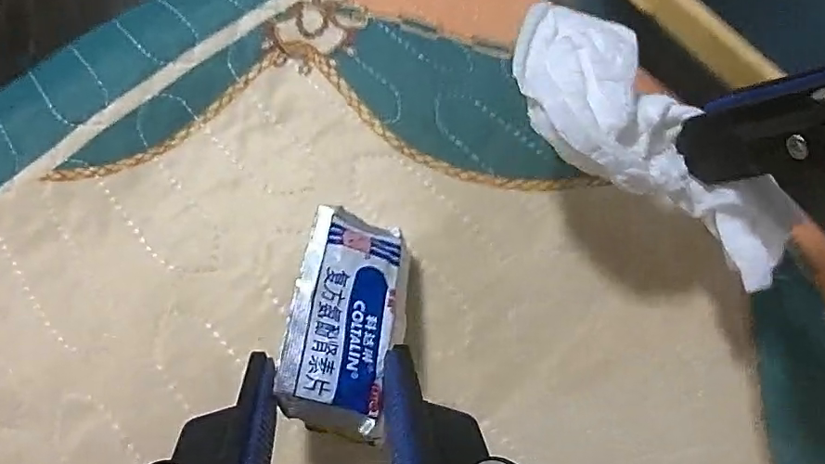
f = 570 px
**Question:** Can you estimate how wide the small blue-white packet at 344,321 actually is?
(A) 9.8 centimetres (B) 2.7 centimetres (C) 18.7 centimetres (D) 5.2 centimetres
**Answer:** B

**Question:** Along the viewing direction, how far away is the small blue-white packet at 344,321?
(A) 8.3 centimetres (B) 13.0 centimetres (C) 5.3 centimetres (D) 3.4 centimetres
**Answer:** B

**Question:** I'd like the real length of the small blue-white packet at 344,321, please.
(A) 2.3 centimetres (B) 5.2 centimetres (C) 3.5 centimetres (D) 7.9 centimetres
**Answer:** B

